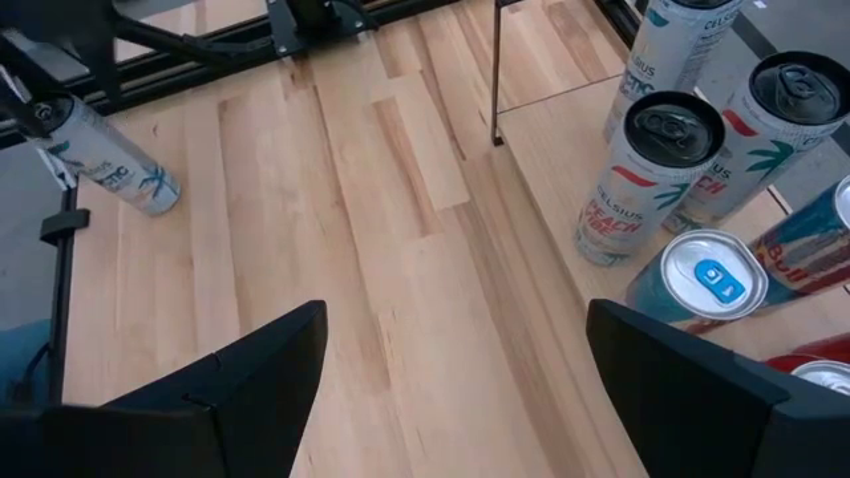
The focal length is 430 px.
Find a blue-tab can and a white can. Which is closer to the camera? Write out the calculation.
Blue-tab can: pixel (697, 290), depth ≈ 23.2 cm
White can: pixel (685, 25), depth ≈ 29.3 cm
Compare the depths: 23.2 < 29.3
Closer: blue-tab can
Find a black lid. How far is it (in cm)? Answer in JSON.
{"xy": [671, 124], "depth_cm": 25.1}
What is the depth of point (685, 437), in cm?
7.3
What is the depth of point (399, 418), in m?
0.392
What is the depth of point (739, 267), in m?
0.235
